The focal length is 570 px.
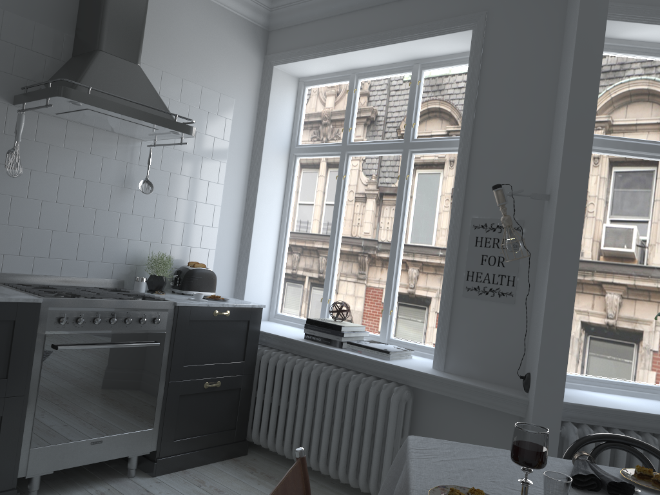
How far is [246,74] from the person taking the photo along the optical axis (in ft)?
14.6

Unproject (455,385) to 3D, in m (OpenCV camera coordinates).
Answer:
(0.68, 0.74, 3.09)

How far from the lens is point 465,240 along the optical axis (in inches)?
130

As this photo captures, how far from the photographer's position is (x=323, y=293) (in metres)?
4.37

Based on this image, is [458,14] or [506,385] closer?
[506,385]

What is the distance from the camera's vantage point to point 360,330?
3866mm

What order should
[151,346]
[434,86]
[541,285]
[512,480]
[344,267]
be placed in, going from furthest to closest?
[344,267], [434,86], [151,346], [541,285], [512,480]

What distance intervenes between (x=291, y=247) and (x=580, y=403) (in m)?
2.54

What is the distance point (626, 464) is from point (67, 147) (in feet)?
11.7

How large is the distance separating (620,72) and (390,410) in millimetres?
2374

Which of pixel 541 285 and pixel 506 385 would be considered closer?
pixel 541 285

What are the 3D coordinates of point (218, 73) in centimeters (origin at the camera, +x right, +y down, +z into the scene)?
(-83, -130, 425)

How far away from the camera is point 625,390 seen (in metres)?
3.26

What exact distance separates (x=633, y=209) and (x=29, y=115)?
11.6 feet

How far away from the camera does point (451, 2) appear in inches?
139

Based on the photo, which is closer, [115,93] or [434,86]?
[115,93]

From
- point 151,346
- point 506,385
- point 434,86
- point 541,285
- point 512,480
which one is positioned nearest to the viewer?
point 512,480

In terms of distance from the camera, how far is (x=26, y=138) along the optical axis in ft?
10.7

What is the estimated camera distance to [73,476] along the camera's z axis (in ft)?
10.6

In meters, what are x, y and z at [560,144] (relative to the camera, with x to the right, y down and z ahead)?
(1.13, -0.50, 2.80)

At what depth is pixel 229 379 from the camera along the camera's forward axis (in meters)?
3.76

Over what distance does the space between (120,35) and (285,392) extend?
7.93 ft

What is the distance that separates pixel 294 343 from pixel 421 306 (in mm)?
895
